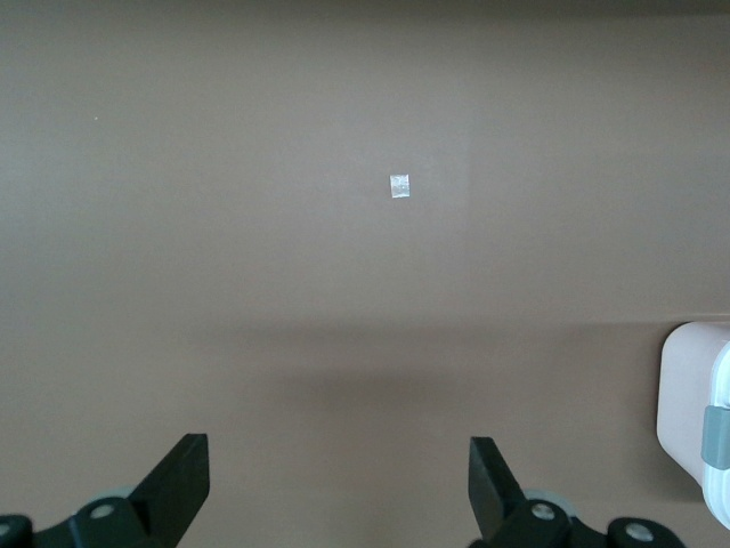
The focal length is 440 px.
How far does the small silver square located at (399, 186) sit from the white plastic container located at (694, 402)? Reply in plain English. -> The actual distance between the white plastic container located at (694, 402) and the small silver square located at (399, 186) is close to 44.5 centimeters.
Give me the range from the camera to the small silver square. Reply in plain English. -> Seen from the camera, the small silver square lies at a depth of 58.8 centimeters.
